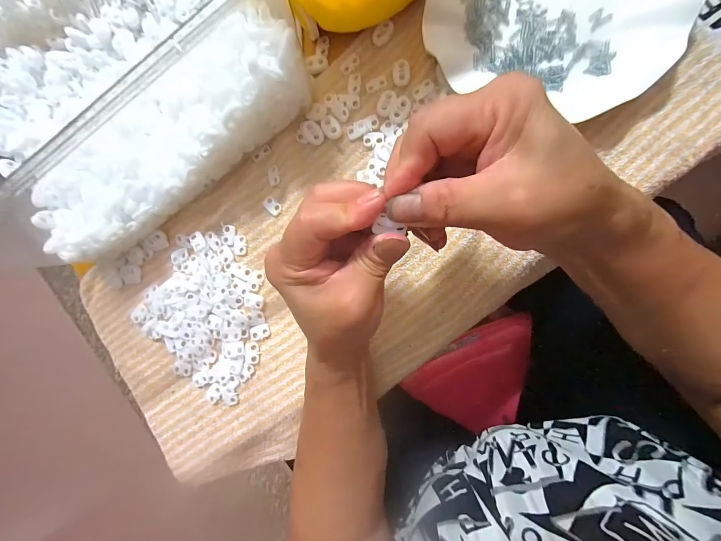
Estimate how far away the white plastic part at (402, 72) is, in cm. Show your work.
Opposite edges: (401, 58), (401, 87)
True size ≈ 2.4 cm
Size in pixels = 87 - 58 = 29 px
Focal length ≈ 310 px
Depth = focal length * true size / size in pixels = 310 * 2.4 / 29 = 25.7 cm
